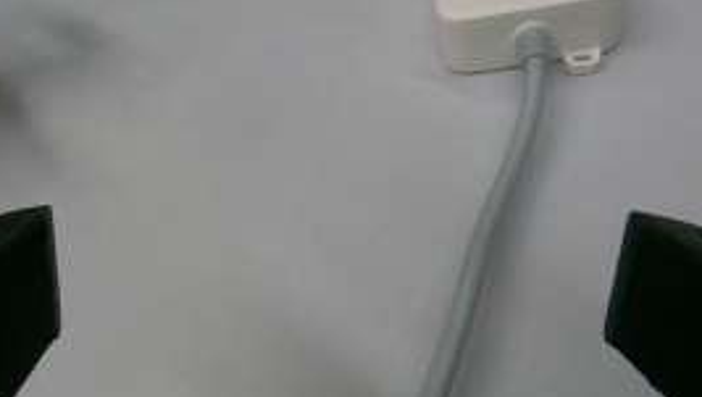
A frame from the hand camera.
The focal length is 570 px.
the point at (679, 40) z-depth: 24 centimetres
farther of the point at (558, 9) and the point at (419, 72): the point at (419, 72)
depth of the point at (351, 69): 27 centimetres
measured depth of the point at (361, 27): 29 centimetres
the point at (80, 24) depth (from camera): 38 centimetres
camera range to the point at (419, 356): 18 centimetres
real distance the point at (361, 27) to the point at (558, 9): 10 centimetres
